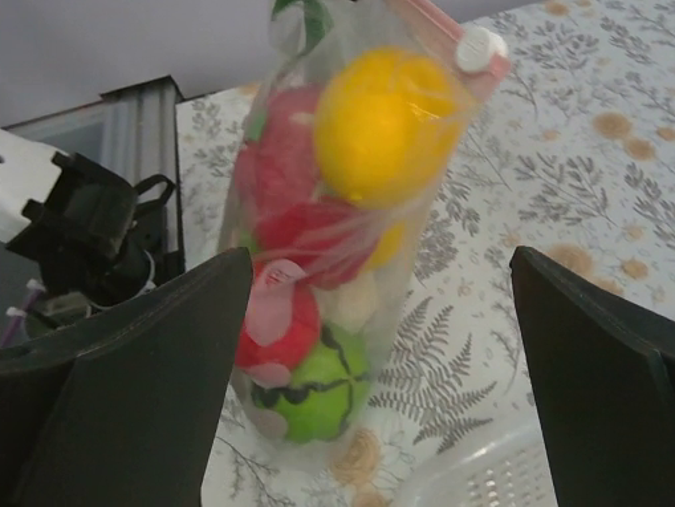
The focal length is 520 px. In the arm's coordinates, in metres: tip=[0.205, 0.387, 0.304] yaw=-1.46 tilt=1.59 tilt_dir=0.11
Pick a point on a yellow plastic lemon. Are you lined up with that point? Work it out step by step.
Yellow plastic lemon: at (393, 114)
Spot straight below the gripper: (429, 487)
Offset right in the image ~ 0.003 m
Offset up in the image ~ 0.084 m
Image right, in the arm's axes = (cos(yaw), sin(yaw)) = (cos(-1.46), sin(-1.46)) = (0.111, -0.994)
Image up, in the arm's axes = (-sin(yaw), cos(yaw)) = (0.994, 0.111)
Move = offset right * image right + offset up * image up = 0.003 * (0.111, -0.994) + 0.084 * (0.994, 0.111) = (0.084, 0.006) m
Target = tip + move = (0.205, 0.387) + (0.084, 0.006) = (0.289, 0.393) m
Distance to move = sqrt(0.084**2 + 0.006**2) = 0.084 m
Lined up (within 0.02 m)? 0.084 >= 0.02, so no
